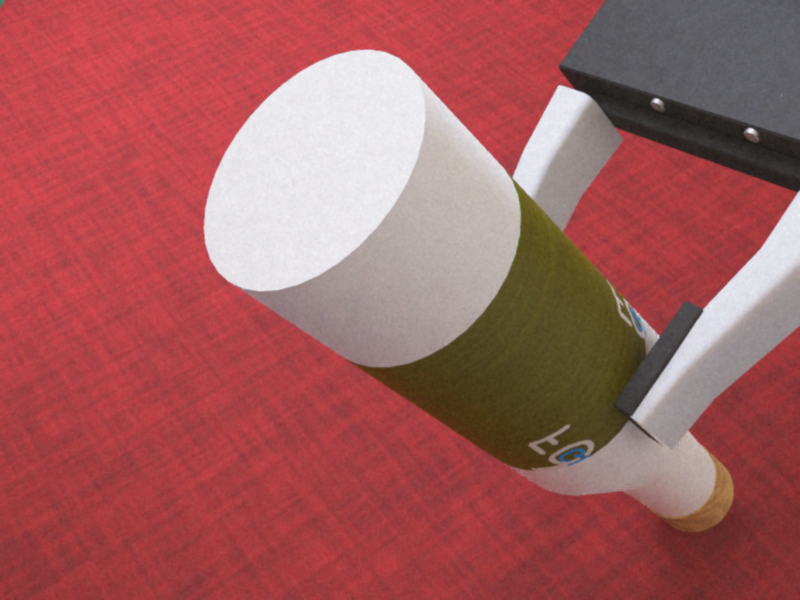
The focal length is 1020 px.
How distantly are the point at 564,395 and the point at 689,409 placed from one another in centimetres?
4.0

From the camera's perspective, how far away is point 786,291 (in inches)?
10.32

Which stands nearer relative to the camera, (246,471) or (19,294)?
(246,471)

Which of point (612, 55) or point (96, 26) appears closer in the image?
point (612, 55)

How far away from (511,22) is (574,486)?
1.214ft

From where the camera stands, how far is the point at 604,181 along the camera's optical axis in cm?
50.8

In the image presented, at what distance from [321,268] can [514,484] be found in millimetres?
221

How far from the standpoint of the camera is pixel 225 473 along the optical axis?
1.340 ft

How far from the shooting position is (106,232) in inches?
19.62

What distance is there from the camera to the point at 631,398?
0.27m

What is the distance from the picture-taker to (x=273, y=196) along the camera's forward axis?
0.728 feet

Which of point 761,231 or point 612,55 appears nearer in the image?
point 612,55

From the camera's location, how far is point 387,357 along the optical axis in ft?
0.76

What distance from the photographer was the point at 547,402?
257mm

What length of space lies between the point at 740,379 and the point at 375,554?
17.0 centimetres

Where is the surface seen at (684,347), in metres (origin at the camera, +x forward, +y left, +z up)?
(0.268, -0.074, -0.012)

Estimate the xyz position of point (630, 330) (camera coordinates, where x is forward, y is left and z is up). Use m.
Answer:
(0.276, -0.062, -0.008)
